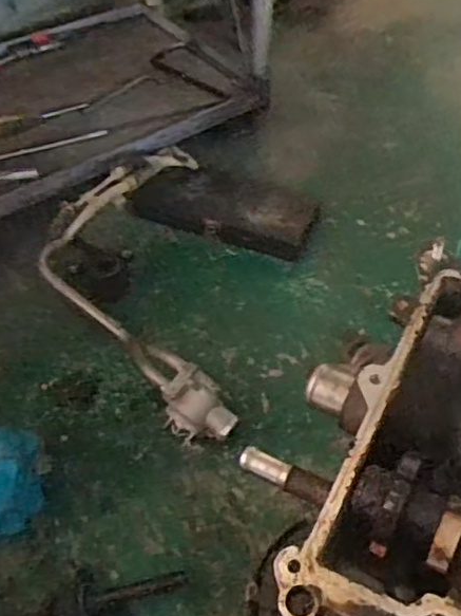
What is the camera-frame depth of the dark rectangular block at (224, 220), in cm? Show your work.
Edge pixels: (144, 183), (312, 231)
Actual size across the line of sight ≈ 32.9 cm
Size in pixels = √((312 - 144)² + (231 - 183)²) = 175 px
Focal length ≈ 650 px
Distance from the camera = focal length · actual size / size in pixels = 650 · 32.9 / 175 = 122.2 cm
